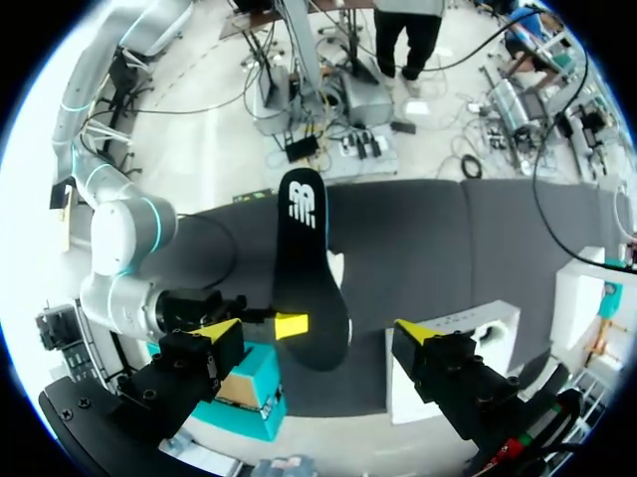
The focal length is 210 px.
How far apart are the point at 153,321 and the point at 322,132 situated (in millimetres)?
1208

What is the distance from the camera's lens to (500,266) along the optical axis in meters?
0.441

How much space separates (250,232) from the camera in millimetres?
531

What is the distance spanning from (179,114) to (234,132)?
85.1 cm

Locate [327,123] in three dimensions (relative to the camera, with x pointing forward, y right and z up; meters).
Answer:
(1.059, 0.042, 0.691)

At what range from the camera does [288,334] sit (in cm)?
22.0

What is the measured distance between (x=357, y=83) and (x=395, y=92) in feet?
1.578

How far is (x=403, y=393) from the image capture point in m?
0.395

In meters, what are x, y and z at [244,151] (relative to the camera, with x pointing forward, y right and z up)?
(1.326, -0.543, 0.665)

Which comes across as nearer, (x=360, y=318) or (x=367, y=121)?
(x=360, y=318)

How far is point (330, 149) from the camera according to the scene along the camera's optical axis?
3.718 ft

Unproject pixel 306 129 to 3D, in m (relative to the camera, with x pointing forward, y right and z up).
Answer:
(1.130, -0.087, 0.693)

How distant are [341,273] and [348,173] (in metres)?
0.798

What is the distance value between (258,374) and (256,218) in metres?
0.391

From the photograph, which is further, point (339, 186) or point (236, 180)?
point (236, 180)

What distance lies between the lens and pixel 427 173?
46.37 inches

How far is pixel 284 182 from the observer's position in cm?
24.7

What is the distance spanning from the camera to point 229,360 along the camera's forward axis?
8.9cm

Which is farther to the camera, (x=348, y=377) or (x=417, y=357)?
(x=348, y=377)

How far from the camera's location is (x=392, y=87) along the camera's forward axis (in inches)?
45.53

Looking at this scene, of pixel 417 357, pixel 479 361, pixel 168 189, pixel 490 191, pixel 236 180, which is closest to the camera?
pixel 479 361

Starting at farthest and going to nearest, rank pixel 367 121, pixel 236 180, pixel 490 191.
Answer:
pixel 236 180 → pixel 367 121 → pixel 490 191

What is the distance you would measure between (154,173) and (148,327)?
2032mm
